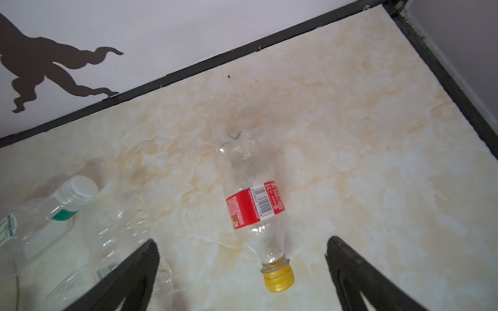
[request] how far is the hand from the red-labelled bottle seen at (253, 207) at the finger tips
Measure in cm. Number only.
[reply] 8.4
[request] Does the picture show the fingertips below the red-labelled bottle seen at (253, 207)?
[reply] yes
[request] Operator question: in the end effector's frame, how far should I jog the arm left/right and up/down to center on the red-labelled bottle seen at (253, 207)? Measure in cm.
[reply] 1.3 right; 4.3 down
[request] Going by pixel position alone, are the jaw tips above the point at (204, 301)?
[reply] yes
